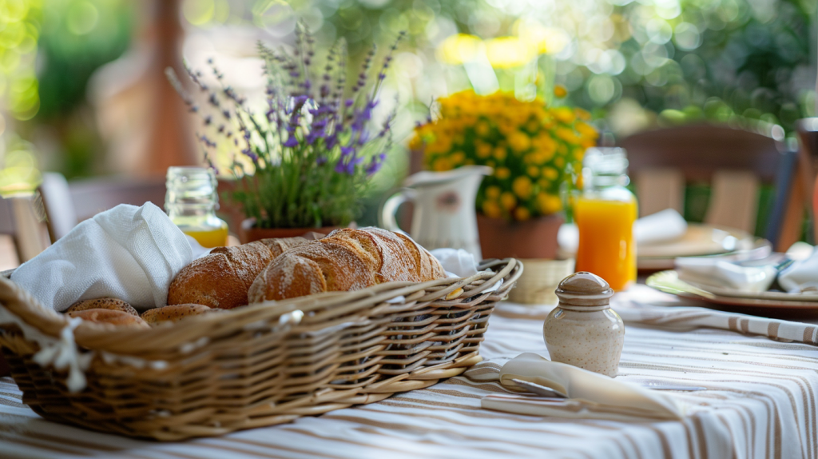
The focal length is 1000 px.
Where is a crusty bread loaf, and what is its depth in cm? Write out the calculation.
Position in the image: (344, 265)
Edge pixels: (256, 278), (430, 253)
Size in pixels = sqrt((430 - 256)^2 + (278 - 253)^2) = 176 px
Physical size: about 15.7 cm
Distance from the camera = focal length * physical size / size in pixels = 1000 * 15.7 / 176 = 89.2 cm
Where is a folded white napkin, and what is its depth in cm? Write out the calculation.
Position in the image: (579, 393)
Edge pixels: (501, 382), (684, 409)
Size in pixels = sqrt((684 - 501)^2 + (409 - 382)^2) = 185 px
Physical size: about 15.1 cm
Distance from the camera = focal length * physical size / size in pixels = 1000 * 15.1 / 185 = 81.6 cm
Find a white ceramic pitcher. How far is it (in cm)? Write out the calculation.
Position in the image: (440, 208)
Edge pixels: (380, 213), (474, 205)
Size in pixels = sqrt((474 - 380)^2 + (213 - 205)^2) = 94 px
Physical size: about 11.6 cm
Distance from the camera = focal length * physical size / size in pixels = 1000 * 11.6 / 94 = 123.4 cm
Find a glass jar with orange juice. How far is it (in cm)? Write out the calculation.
Position in the image: (606, 218)
Edge pixels: (601, 148), (611, 287)
Size in pixels = sqrt((611 - 601)^2 + (287 - 148)^2) = 139 px
Physical size: about 17.7 cm
Distance from the camera = focal length * physical size / size in pixels = 1000 * 17.7 / 139 = 127.3 cm
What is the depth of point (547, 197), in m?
1.29
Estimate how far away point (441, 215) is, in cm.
122.9
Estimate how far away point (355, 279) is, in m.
0.88
